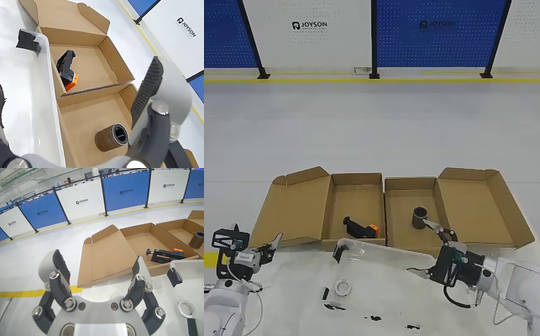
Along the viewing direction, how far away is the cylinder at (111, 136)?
Close to 15.4 inches.

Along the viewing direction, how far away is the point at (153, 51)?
Close to 108.3 inches.

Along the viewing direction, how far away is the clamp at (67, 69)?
Close to 16.0 inches.

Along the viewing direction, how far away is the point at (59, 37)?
Close to 19.6 inches.

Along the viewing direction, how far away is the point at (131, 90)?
Close to 22.4 inches.

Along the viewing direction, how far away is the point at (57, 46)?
Close to 20.4 inches.

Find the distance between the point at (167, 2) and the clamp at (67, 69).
~116.9 inches

